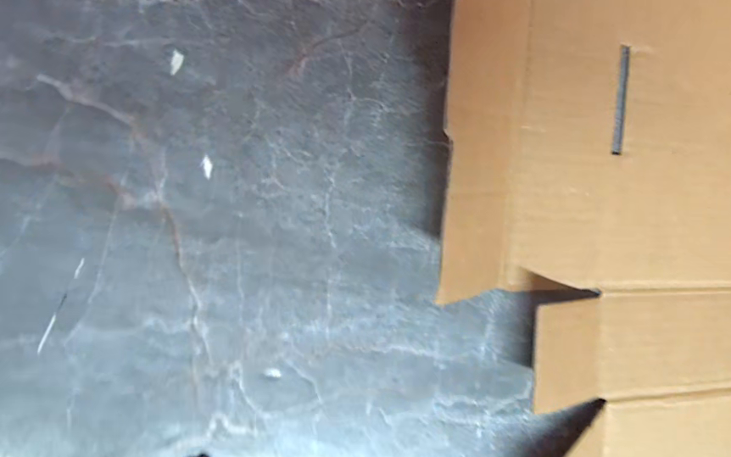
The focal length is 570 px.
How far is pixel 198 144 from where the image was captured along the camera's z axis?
182mm

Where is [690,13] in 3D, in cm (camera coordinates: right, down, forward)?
(13.1, -8.1, 20.3)

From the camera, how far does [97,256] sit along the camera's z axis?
0.599 ft

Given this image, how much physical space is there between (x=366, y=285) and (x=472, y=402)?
0.058 metres

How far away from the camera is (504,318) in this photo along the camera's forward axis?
0.683ft

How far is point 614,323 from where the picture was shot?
0.217 meters

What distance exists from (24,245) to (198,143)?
0.161ft

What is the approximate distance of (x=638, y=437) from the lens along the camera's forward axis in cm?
22.6

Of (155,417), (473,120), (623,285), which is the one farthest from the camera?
(623,285)

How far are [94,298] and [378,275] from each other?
7.9cm

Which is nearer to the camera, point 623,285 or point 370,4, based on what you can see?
point 370,4

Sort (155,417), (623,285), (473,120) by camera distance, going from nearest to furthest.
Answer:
(473,120), (155,417), (623,285)

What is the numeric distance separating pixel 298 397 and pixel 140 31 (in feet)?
0.371

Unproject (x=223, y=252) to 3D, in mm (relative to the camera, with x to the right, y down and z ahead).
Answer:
(-40, 5, 188)

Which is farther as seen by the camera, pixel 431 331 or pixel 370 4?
pixel 431 331

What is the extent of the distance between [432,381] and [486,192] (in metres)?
0.065

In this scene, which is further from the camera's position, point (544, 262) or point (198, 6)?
point (544, 262)

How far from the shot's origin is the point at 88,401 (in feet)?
0.618

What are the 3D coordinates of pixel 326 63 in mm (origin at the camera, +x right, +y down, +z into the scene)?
(-11, -49, 184)

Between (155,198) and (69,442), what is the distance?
2.62 inches

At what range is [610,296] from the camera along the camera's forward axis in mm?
215

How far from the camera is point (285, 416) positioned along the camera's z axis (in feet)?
0.653

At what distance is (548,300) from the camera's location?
0.692 ft
